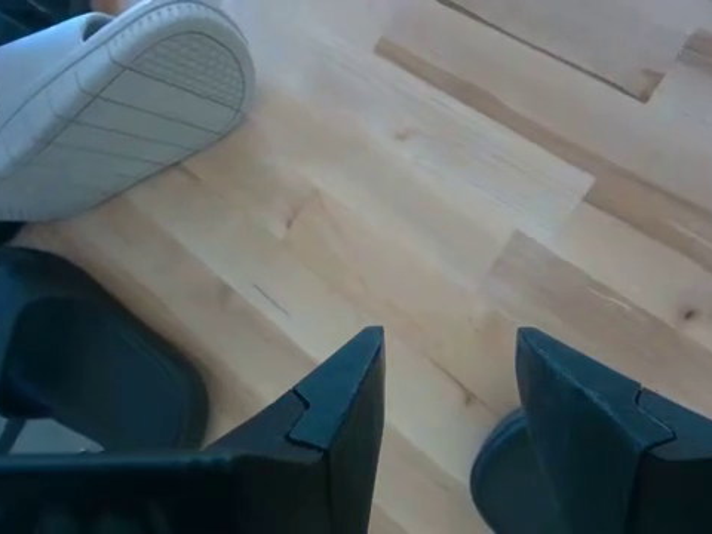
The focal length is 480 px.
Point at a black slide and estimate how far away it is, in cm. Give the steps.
Pixel: (77, 365)
Opposite edges: (65, 425), (108, 294)
Apparent size = √((108 - 65)² + (425 - 294)²) = 138 px
Real size ≈ 9.4 cm
Depth = focal length × real size / apparent size = 480 × 9.4 / 138 = 32.7 cm
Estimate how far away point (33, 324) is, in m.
0.31
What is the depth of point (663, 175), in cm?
23.8
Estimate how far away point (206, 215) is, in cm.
33.3
